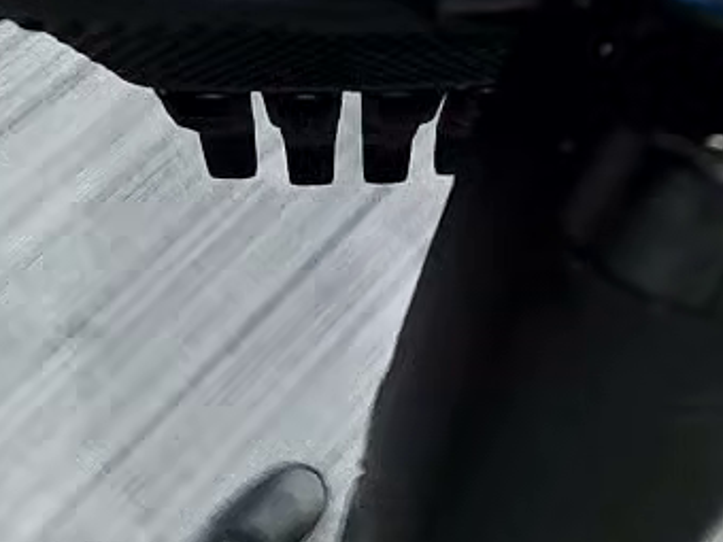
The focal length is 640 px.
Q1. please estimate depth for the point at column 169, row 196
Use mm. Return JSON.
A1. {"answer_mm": 622}

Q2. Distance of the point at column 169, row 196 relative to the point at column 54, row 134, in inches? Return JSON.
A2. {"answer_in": 4.9}

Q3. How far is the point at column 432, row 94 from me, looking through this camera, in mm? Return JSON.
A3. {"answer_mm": 104}

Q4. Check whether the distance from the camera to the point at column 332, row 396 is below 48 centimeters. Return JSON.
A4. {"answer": false}

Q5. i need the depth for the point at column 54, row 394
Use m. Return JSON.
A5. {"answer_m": 0.571}

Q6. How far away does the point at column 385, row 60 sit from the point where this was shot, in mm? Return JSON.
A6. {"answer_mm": 72}

